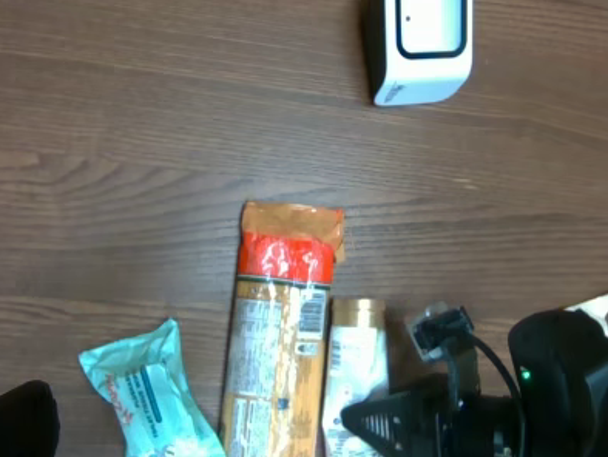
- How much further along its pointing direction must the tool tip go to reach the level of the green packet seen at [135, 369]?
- 0.246 m
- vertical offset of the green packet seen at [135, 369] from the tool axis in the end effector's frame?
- down: 0.207 m
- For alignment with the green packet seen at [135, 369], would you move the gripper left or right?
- left
